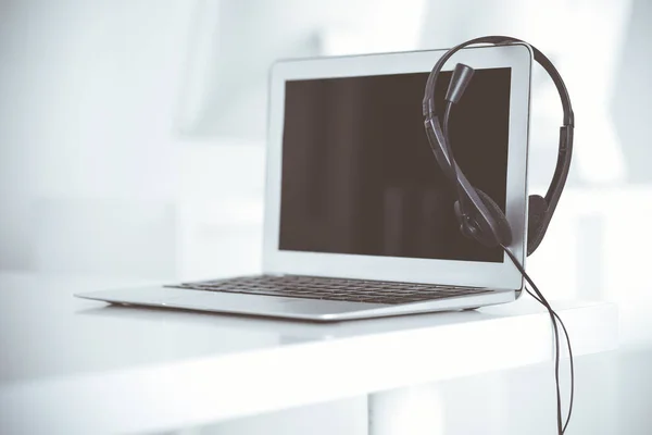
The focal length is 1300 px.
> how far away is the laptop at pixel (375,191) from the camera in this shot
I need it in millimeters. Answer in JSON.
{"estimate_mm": 1300}
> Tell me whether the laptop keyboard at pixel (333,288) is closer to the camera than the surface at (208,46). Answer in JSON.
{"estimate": true}
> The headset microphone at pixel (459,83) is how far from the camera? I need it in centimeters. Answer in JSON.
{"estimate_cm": 114.0}
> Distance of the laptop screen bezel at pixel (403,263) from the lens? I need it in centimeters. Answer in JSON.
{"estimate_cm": 125.6}
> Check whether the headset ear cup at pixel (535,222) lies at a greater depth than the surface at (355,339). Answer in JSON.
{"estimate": true}
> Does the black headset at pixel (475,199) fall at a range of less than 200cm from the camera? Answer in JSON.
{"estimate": true}
